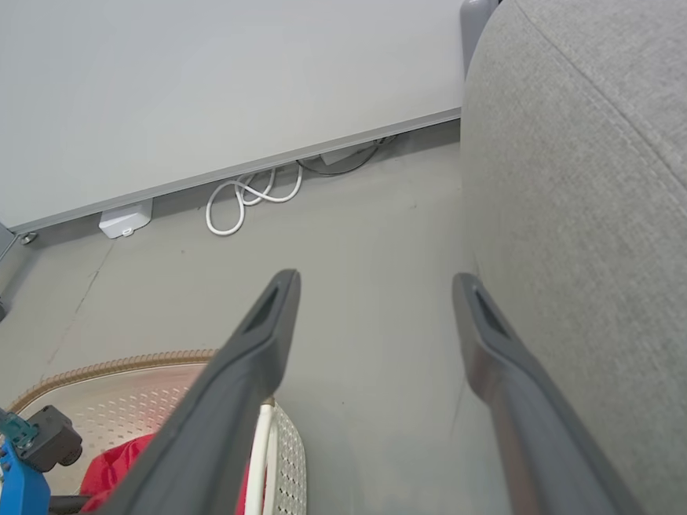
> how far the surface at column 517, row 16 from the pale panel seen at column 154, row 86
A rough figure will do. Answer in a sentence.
Measured in 3D, the distance from the surface at column 517, row 16 to the pale panel seen at column 154, row 86 is 54 cm.
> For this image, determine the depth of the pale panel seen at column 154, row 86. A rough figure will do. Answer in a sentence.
Seen from the camera, the pale panel seen at column 154, row 86 lies at a depth of 60 cm.
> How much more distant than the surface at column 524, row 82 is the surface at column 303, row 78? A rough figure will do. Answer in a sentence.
Along the optical axis, the surface at column 303, row 78 is offset behind the surface at column 524, row 82 by 39 cm.
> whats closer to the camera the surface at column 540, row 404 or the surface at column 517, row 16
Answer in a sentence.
In the comparison between the surface at column 540, row 404 and the surface at column 517, row 16, the closer to the camera is the surface at column 540, row 404.
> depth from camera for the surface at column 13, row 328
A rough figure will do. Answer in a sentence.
In camera coordinates, the surface at column 13, row 328 has a depth of 71 cm.
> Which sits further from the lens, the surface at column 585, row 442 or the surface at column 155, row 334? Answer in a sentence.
Seen from the camera, of the surface at column 155, row 334 and the surface at column 585, row 442 the further one is the surface at column 155, row 334.
